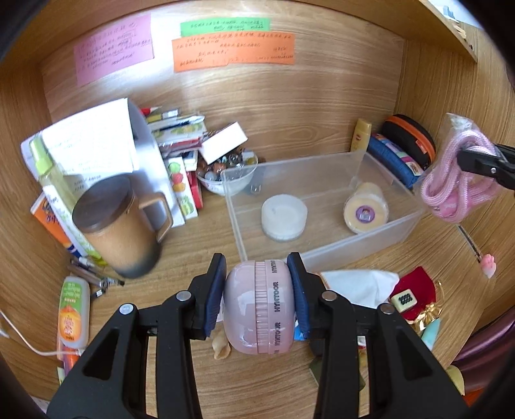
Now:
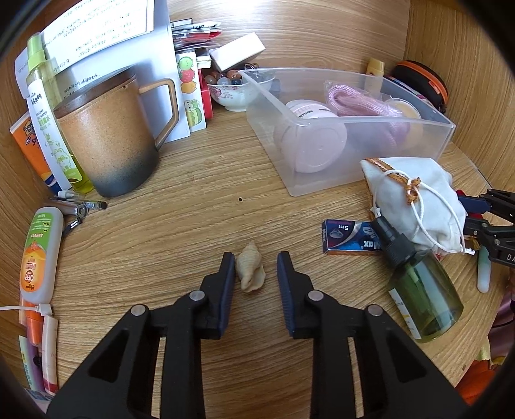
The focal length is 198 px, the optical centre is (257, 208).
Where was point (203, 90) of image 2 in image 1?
[192, 187]
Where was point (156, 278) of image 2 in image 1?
hidden
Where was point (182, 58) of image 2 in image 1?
[171, 163]
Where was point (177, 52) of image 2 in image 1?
[166, 158]
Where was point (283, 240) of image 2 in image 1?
hidden
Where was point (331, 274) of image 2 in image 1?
hidden
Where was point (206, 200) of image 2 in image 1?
hidden
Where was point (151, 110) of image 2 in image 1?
[150, 210]
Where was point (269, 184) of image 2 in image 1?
hidden
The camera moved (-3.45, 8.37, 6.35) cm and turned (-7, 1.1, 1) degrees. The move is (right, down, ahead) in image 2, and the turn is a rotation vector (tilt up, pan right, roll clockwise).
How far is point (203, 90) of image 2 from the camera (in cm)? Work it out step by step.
In image 1: (192, 187)
Lens distortion: too large to triangulate
Depth by eye: about 20.6 cm
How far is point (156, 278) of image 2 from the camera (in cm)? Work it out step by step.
In image 1: hidden, so can't triangulate
Depth by eye: about 12.0 cm
